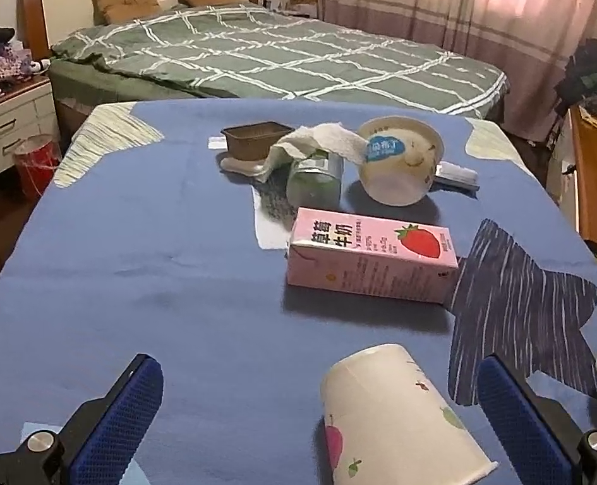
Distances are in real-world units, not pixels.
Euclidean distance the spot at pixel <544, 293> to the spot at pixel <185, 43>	194.0 cm.
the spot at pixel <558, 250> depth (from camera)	35.1 cm.
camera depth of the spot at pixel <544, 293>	29.6 cm.
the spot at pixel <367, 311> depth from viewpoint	27.5 cm.
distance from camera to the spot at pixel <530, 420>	7.2 cm.
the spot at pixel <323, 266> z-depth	27.3 cm.
